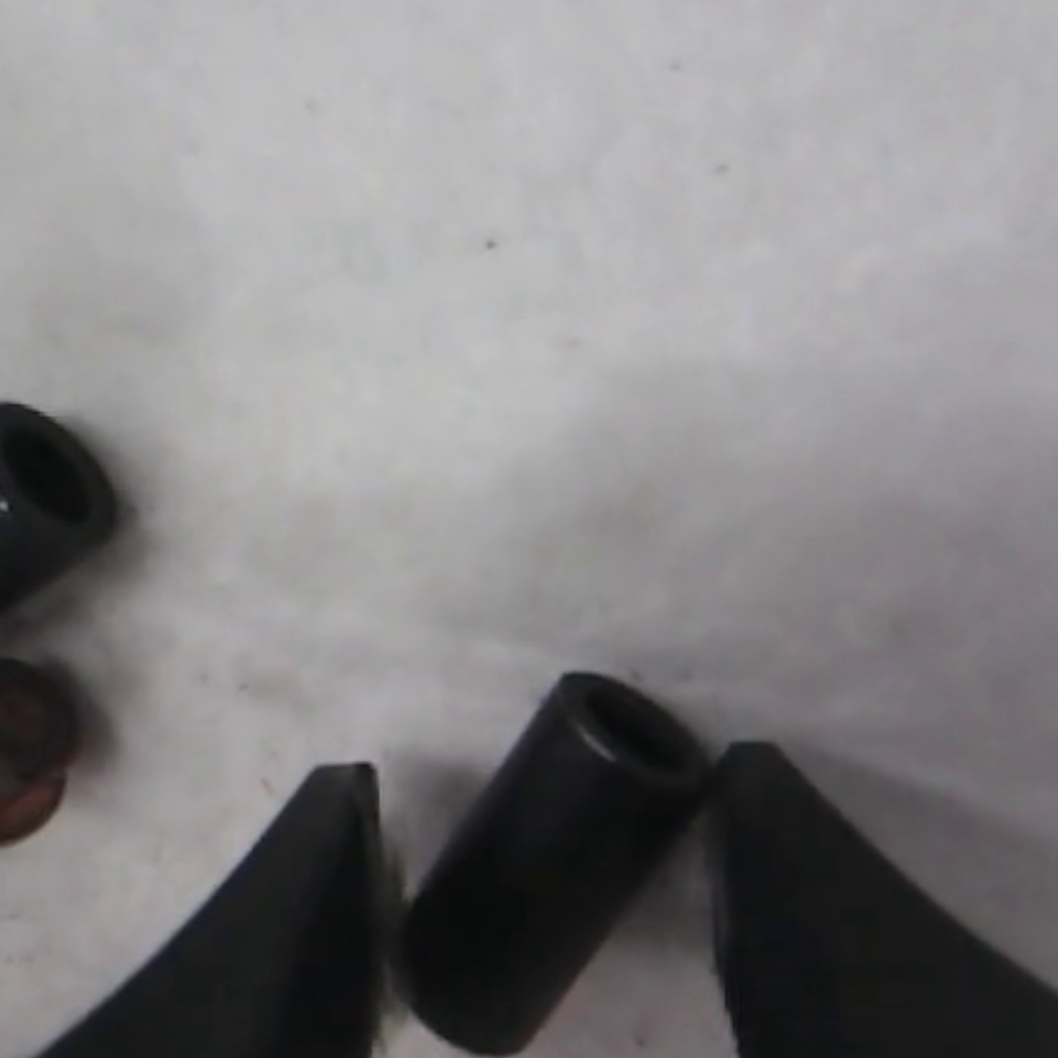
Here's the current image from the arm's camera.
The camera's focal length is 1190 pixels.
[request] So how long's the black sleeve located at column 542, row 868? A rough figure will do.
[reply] 4cm
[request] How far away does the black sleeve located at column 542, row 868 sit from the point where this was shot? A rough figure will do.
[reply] 11cm
